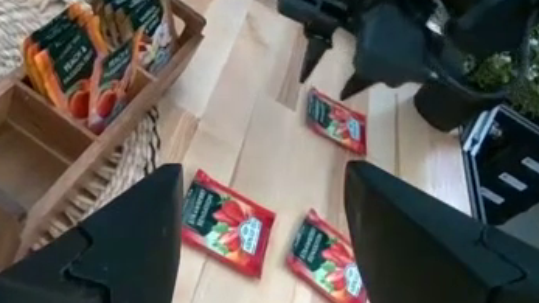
Input: With 50 centimetres more along my pointing direction, would I still be short of the red tea sachet at (x=227, y=224)? Answer yes or no.
Output: No.
Input: To center the red tea sachet at (x=227, y=224) on the gripper's axis, what sideways and vertical motion is required? Roughly is fine.
Output: 1 centimetre left and 17 centimetres down should do it.
